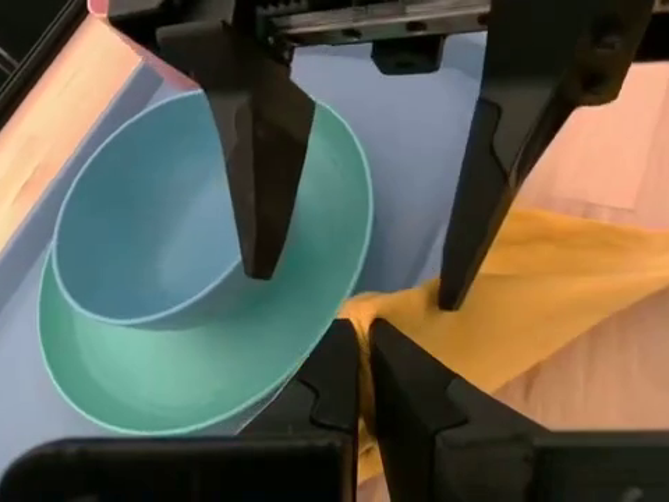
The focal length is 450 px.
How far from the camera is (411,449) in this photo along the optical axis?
6.8cm

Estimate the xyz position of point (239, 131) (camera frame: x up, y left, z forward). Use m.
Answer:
(0.036, 0.029, 0.136)

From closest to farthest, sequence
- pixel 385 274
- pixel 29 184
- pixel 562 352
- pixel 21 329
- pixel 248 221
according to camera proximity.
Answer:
pixel 248 221, pixel 562 352, pixel 385 274, pixel 21 329, pixel 29 184

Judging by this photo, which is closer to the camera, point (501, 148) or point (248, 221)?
point (501, 148)

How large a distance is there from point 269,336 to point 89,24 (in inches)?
20.75

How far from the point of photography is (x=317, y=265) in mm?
278

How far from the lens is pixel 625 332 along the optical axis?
0.709ft

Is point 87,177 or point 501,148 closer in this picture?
point 501,148

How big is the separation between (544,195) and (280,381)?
178mm

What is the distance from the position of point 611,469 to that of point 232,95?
12.9 centimetres

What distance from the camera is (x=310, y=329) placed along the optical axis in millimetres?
261

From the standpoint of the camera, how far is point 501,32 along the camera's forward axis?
100mm

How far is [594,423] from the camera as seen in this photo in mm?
204

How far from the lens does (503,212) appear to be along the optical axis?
111 mm

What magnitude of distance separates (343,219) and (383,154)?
6.1 cm

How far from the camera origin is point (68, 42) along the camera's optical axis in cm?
56.1

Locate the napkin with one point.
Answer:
(531, 301)

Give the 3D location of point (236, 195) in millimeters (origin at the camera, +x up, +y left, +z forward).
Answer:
(17, 30, 138)
